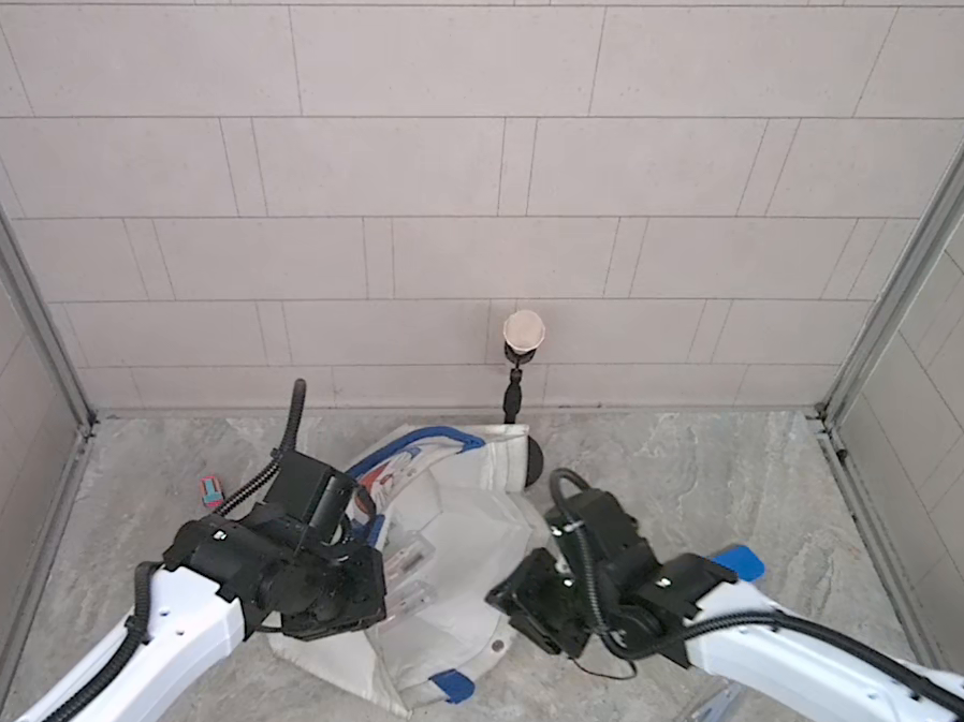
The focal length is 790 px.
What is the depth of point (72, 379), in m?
1.19
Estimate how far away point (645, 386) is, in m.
1.25
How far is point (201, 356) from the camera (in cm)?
118.4
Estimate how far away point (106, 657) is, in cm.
47.8
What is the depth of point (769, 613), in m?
0.56
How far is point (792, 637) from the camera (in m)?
0.54
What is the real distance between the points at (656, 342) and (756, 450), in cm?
22.0
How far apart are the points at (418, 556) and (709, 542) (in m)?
0.40
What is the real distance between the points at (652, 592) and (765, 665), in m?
0.10
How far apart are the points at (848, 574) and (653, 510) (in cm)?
26.0
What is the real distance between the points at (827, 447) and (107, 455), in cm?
108.2
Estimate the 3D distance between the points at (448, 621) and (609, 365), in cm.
49.4
